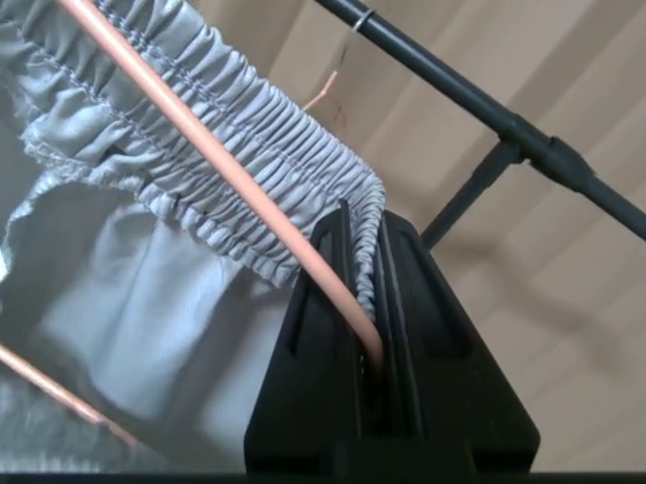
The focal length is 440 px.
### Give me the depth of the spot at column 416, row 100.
62.2 cm

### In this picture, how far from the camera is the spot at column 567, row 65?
54.0 cm

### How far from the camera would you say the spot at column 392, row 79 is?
61.9 cm

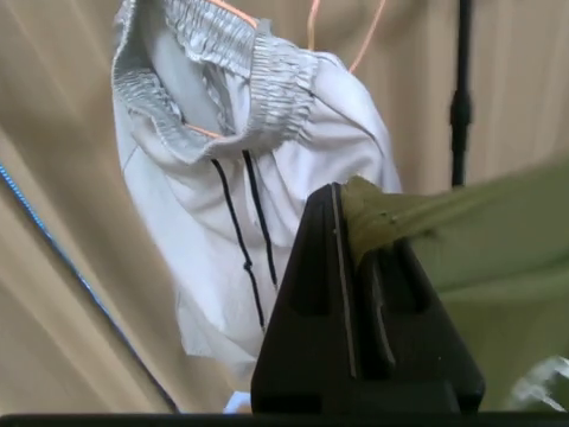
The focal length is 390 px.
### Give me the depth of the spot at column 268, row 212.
36.3 cm

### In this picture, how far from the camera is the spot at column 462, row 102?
53.3 cm

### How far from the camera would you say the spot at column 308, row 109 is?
27.4 cm

